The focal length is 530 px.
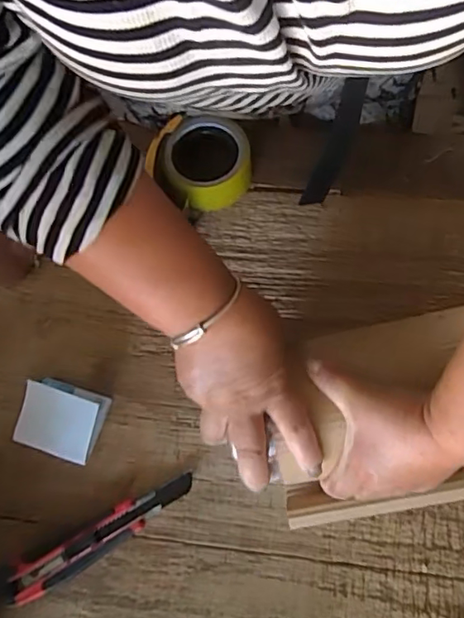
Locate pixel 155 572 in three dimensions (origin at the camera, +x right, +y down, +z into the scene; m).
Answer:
(-0.066, 0.234, 0.490)

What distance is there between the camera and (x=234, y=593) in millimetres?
474

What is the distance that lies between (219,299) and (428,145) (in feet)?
1.175

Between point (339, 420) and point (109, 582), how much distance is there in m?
0.264

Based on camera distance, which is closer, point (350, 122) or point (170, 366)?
point (350, 122)

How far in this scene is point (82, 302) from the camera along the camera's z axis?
58.0 centimetres

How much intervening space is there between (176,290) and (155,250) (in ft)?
0.099

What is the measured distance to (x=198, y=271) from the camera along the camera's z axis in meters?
0.360

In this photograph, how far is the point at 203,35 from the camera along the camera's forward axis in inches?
8.53

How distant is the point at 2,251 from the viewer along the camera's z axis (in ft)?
1.795

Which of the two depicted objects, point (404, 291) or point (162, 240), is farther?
point (404, 291)

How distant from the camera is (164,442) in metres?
0.526

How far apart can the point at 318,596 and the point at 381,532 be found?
0.077 m

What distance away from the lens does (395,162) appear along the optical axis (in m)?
0.580

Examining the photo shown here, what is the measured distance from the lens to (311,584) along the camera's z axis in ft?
1.527

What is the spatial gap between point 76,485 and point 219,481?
139 mm

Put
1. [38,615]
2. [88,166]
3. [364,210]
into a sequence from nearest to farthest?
[88,166]
[38,615]
[364,210]

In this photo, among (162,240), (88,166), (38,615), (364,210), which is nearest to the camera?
(88,166)

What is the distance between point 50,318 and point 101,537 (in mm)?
224

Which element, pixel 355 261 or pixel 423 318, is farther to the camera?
pixel 355 261

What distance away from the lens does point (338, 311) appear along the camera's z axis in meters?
0.541

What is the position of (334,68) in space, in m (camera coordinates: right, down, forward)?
(0.051, -0.120, 0.255)

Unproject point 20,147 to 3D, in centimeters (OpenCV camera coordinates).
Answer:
(-11.1, -8.6, 29.1)
